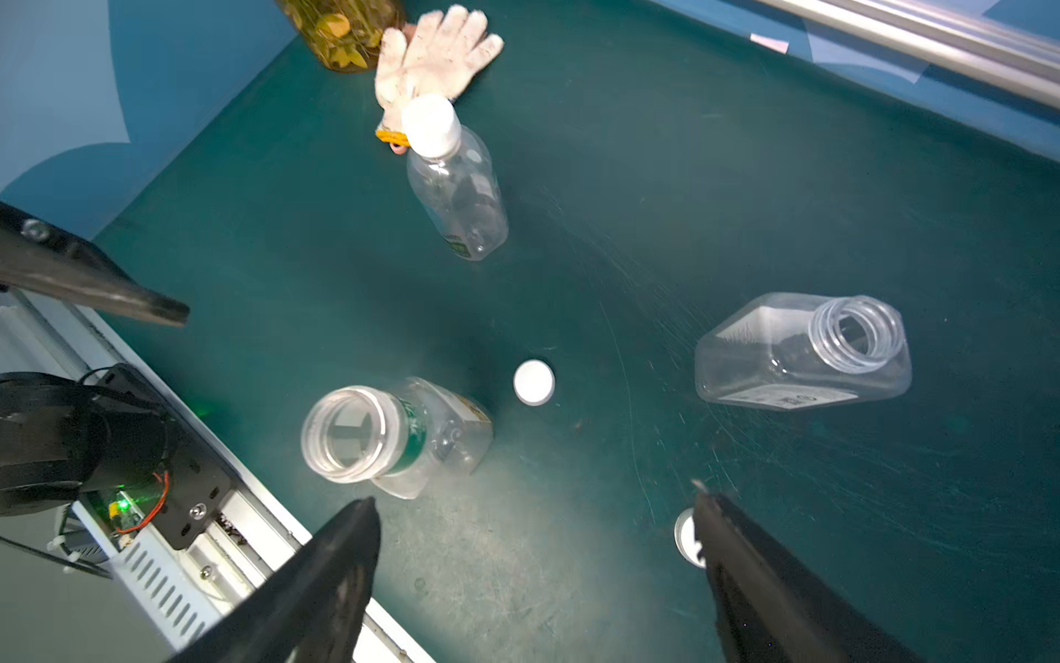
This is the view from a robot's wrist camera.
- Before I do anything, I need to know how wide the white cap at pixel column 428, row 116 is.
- 3.9 centimetres.
